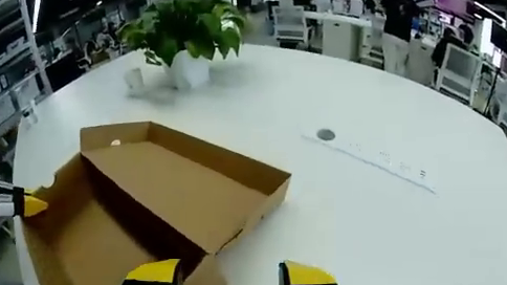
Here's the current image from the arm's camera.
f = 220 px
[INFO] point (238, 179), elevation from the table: 16 mm.
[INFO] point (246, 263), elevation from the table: 0 mm.
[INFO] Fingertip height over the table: 128 mm.
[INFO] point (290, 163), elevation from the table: 0 mm.
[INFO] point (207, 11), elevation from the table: 230 mm.
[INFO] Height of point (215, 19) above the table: 206 mm.
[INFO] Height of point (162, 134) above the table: 40 mm.
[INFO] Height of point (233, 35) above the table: 153 mm.
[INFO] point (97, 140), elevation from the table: 86 mm.
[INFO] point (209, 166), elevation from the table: 19 mm.
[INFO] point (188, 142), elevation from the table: 41 mm.
